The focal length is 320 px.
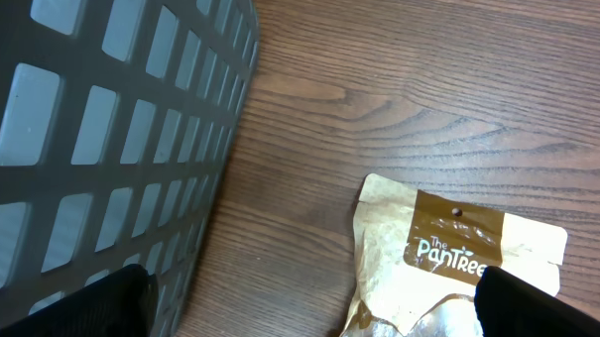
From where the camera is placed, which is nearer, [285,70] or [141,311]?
[141,311]

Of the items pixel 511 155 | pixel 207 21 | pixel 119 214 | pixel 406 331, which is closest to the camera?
pixel 119 214

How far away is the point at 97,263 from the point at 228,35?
0.490 ft

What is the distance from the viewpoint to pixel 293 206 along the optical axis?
0.29m

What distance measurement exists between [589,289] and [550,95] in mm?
157

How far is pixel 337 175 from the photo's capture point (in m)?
0.28

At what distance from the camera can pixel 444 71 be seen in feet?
0.87

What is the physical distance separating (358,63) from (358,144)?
0.07 m

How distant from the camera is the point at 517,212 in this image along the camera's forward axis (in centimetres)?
25.7

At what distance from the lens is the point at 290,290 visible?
288mm

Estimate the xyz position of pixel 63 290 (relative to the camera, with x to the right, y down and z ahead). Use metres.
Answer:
(-0.090, 0.047, 0.124)

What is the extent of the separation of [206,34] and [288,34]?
5.04 inches

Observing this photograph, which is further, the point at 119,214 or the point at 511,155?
the point at 511,155

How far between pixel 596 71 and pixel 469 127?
103mm

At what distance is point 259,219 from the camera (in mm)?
293

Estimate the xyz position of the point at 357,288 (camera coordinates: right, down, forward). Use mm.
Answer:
(46, 96, 256)

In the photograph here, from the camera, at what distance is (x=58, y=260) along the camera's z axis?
116mm

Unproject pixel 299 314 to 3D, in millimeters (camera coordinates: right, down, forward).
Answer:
(-1, 131, 287)

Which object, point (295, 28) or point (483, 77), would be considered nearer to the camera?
point (483, 77)

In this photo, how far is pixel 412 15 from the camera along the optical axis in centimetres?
27.0

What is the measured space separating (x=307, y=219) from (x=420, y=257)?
3.86 inches

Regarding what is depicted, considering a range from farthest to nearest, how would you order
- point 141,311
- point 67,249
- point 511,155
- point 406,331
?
point 511,155 > point 406,331 > point 67,249 > point 141,311

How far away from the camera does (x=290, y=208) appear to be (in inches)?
11.34
